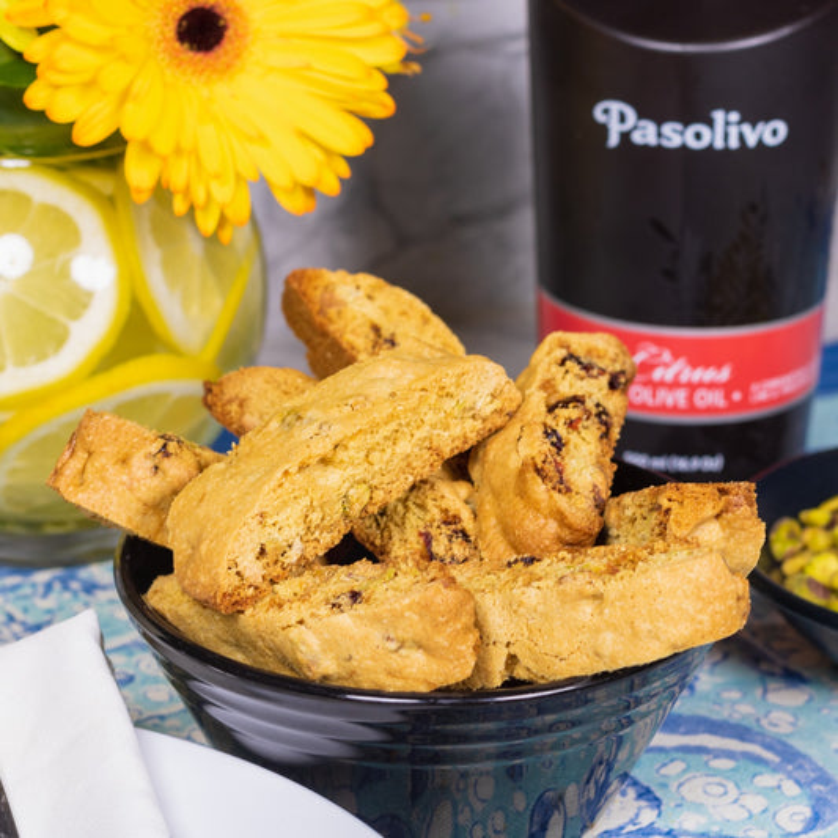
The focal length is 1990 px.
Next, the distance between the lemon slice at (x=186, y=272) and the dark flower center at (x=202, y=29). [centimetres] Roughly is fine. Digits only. 7
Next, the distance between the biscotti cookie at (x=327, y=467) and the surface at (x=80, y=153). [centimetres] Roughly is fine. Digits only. 14
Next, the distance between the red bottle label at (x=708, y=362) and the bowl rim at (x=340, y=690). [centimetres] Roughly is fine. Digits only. 22
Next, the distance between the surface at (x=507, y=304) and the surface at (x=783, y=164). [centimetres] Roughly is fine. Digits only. 21
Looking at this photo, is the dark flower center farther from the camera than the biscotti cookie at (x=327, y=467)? yes
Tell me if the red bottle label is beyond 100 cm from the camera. no
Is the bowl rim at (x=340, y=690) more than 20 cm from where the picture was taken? yes
